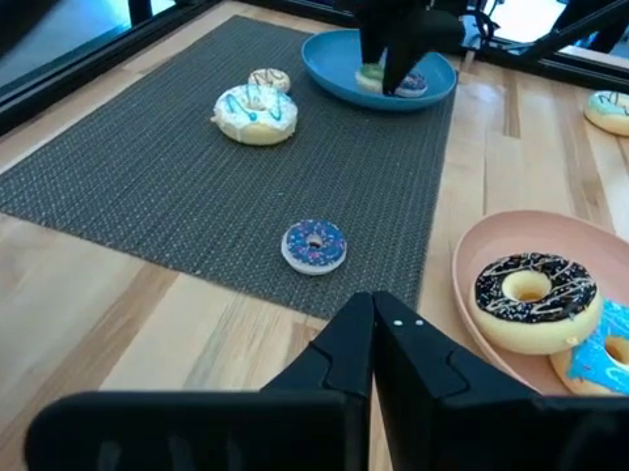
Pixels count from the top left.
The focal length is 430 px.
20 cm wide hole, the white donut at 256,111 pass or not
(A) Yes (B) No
(A) Yes
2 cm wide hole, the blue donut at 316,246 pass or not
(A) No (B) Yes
(A) No
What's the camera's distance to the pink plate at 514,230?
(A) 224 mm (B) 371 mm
(B) 371 mm
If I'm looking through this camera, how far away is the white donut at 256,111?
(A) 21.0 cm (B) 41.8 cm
(B) 41.8 cm
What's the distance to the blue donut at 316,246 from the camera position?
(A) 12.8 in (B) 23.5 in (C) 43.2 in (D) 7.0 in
(A) 12.8 in
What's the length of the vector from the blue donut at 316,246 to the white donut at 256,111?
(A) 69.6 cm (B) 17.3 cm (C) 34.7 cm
(B) 17.3 cm
